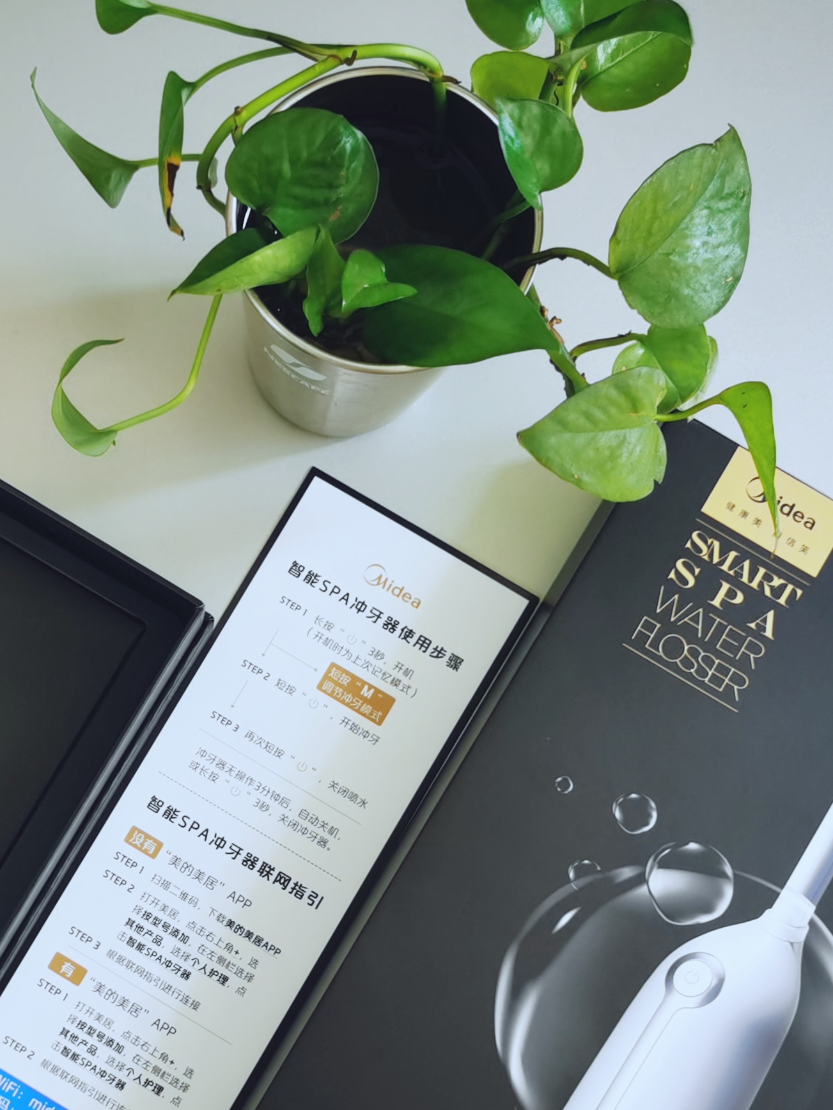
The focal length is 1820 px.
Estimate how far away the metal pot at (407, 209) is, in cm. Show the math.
Endpoints: (424, 78), (321, 435)
Actual size ≈ 11.4 cm
Apparent size = √((424 − 321)² + (435 − 78)²) = 372 px
Depth = focal length × actual size ÷ apparent size = 1820 × 11.4 ÷ 372 = 55.8 cm
